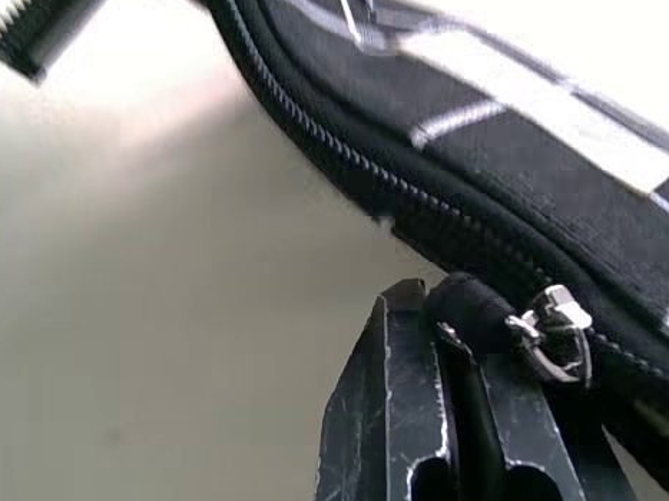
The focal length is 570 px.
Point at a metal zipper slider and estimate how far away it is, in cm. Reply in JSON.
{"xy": [549, 331], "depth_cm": 6.9}
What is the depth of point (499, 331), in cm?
7.1
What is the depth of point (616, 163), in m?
0.095
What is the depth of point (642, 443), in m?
0.071
